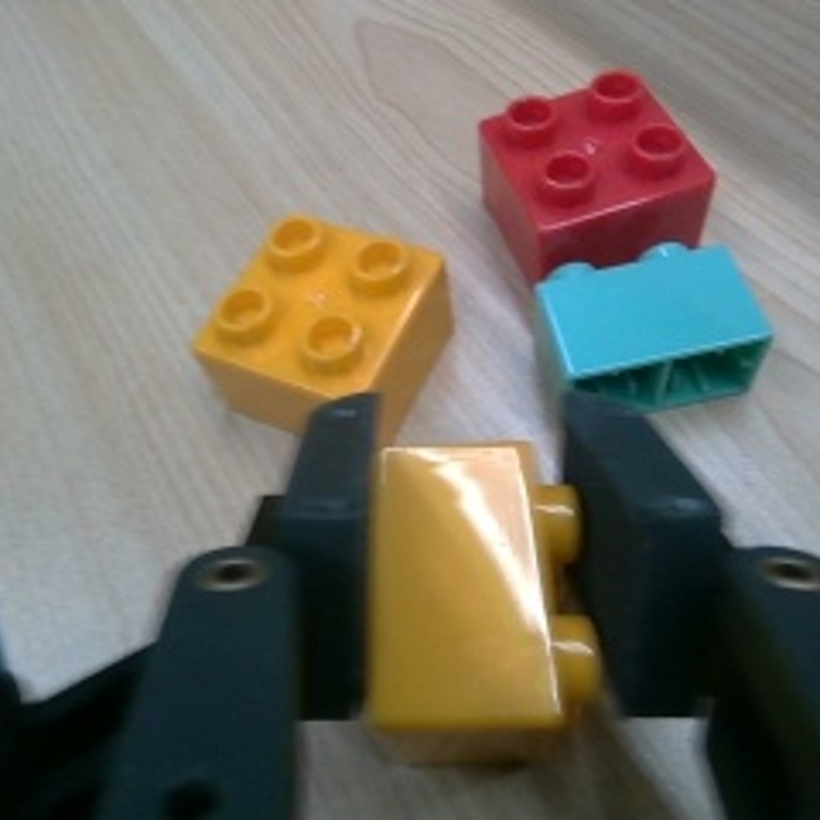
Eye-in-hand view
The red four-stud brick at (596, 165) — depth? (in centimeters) 12.6 centimeters
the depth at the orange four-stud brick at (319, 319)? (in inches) 4.5 inches
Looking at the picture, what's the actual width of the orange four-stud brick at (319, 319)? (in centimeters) 3.4 centimeters
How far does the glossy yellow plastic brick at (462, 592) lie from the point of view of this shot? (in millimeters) 76 millimeters
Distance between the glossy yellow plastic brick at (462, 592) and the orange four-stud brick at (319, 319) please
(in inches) 2.1 inches
